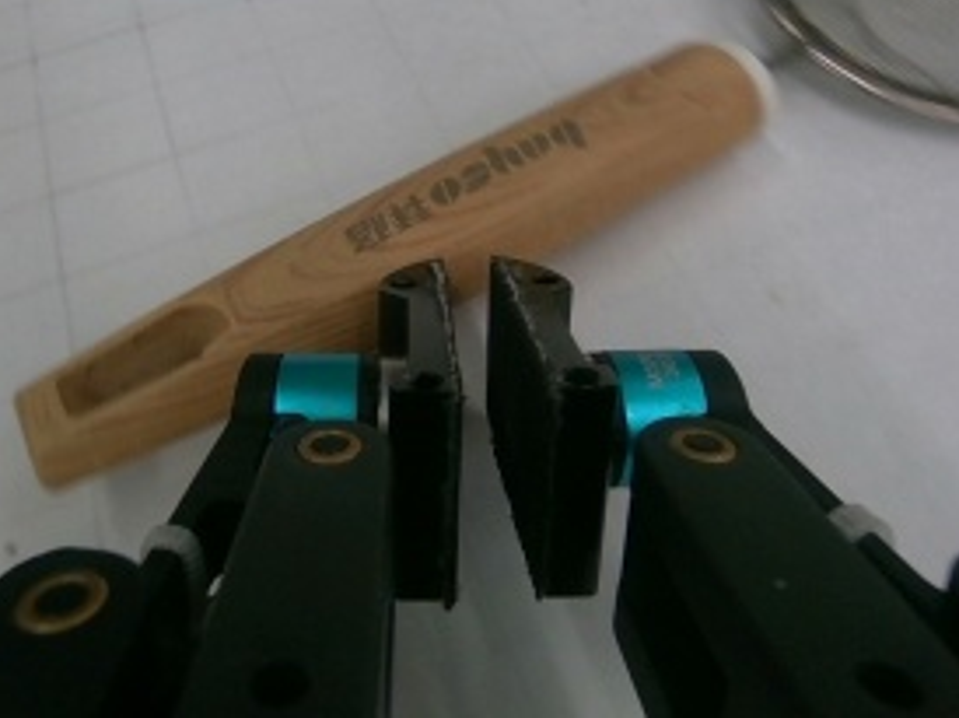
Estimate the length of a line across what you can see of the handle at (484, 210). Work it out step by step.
Real size ≈ 12.4 cm
Endpoints: (28, 448), (761, 67)
Apparent size = sqrt((761 - 28)^2 + (448 - 67)^2) = 826 px
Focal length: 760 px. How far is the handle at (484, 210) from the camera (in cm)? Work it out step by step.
Distance from the camera = focal length * real size / apparent size = 760 * 12.4 / 826 = 11.4 cm
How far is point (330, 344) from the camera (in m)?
0.10
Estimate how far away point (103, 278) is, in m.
0.13
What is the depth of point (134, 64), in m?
0.16
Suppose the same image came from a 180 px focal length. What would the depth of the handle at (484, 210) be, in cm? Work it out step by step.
Distance from the camera = focal length * real size / apparent size = 180 * 12.4 / 826 = 2.7 cm
